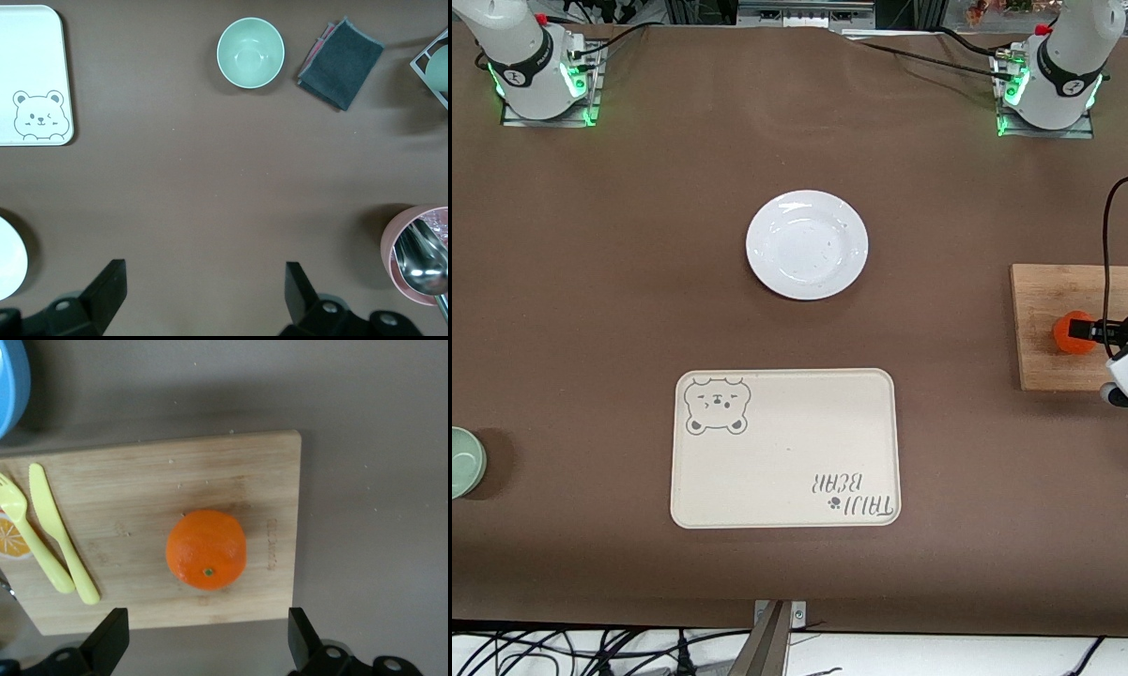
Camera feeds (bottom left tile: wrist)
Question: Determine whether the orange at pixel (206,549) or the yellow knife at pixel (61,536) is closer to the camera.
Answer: the orange

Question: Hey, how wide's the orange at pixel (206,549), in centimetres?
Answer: 7.1 centimetres

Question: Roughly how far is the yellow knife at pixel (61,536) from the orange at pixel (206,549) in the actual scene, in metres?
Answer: 0.158 metres

